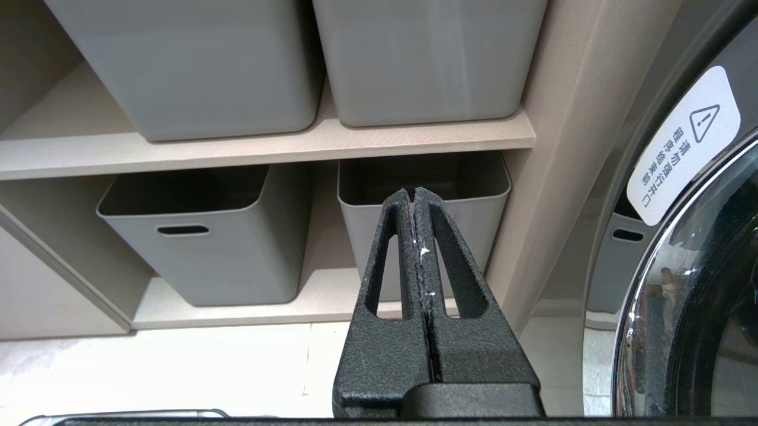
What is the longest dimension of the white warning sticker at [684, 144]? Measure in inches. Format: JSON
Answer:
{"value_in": 3.6}
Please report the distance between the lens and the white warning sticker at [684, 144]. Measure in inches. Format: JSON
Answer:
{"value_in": 8.7}
